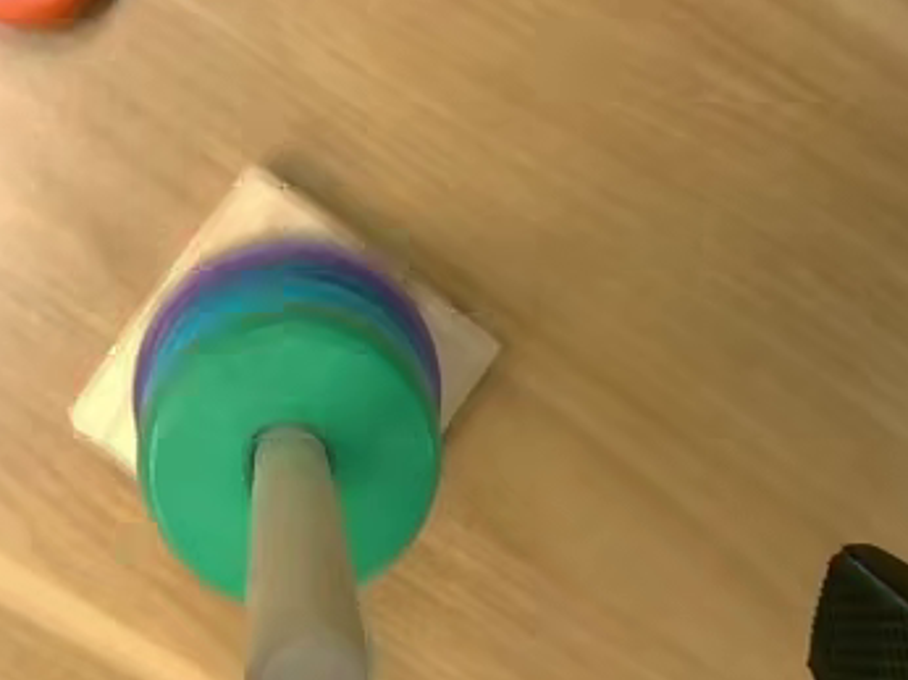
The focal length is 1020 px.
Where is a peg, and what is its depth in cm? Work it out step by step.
Pixel: (297, 544)
Edges: (247, 584), (355, 584)
Size in the image = 355 - 247 = 108 px
Real size: about 1.3 cm
Depth = focal length * real size / size in the image = 1020 * 1.3 / 108 = 12.3 cm
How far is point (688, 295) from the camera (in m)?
0.30
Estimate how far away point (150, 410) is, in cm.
19.8
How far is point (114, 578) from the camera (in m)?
0.29
